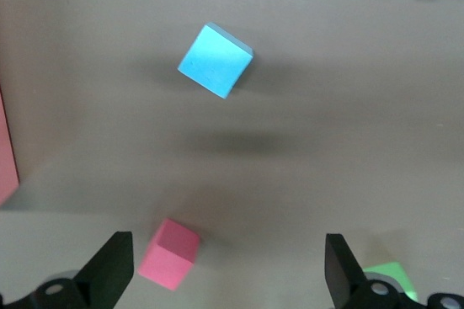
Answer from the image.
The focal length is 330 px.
Query: In a left-right flipped copy of this image, is the cube at (x=168, y=260) to the right or left of the gripper?
Result: right
Query: In pixel coordinates with the origin at the top-left and y increasing downward, which has the larger y value: the cube at (x=168, y=260) or the blue block at (x=217, y=58)?
Result: the cube
